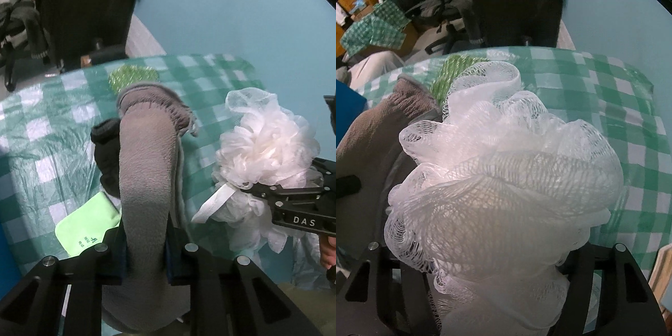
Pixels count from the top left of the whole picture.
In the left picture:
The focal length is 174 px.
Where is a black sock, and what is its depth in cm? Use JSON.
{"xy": [107, 154], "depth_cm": 19.1}
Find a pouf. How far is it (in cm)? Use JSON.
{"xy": [266, 149], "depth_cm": 14.3}
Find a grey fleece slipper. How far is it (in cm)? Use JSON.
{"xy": [148, 172], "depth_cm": 10.8}
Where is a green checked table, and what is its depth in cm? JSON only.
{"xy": [33, 137], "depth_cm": 20.3}
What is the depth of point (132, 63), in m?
0.26
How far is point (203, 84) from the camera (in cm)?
28.2
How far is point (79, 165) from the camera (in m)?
0.21
